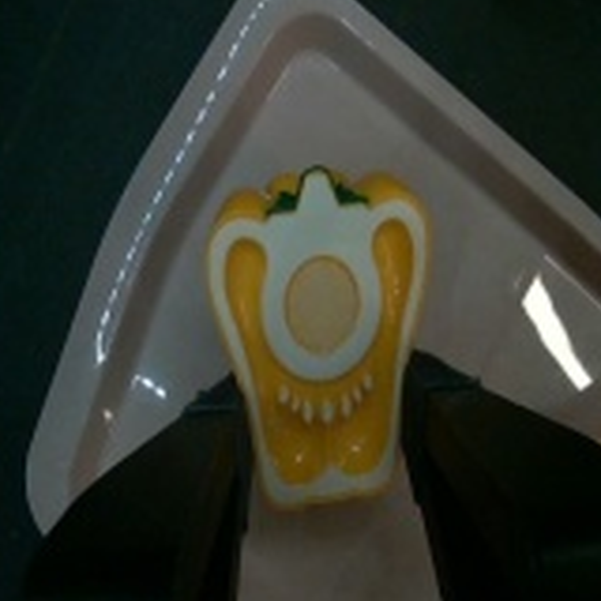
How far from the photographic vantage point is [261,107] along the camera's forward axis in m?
0.174

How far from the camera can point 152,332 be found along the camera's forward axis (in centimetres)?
18.0

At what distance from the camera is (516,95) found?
0.577ft

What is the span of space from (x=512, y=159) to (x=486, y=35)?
1.14 inches

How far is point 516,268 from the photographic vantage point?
181 mm

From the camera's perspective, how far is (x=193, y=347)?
0.181 meters

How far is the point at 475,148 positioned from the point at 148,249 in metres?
0.099

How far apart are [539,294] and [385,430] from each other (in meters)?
0.085

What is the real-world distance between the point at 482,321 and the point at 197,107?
99 mm

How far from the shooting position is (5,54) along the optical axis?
17.3cm

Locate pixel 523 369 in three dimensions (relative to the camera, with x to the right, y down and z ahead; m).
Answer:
(0.070, 0.016, 0.184)

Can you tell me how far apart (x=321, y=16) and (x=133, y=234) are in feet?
0.236

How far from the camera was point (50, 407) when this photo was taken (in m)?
0.175

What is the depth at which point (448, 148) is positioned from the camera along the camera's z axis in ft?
0.577

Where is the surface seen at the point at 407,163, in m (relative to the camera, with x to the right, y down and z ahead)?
(0.032, -0.031, 0.177)

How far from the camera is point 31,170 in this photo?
17.6 cm

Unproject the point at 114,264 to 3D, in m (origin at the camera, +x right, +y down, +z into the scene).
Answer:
(-0.054, -0.008, 0.172)

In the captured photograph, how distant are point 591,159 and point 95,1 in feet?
0.502
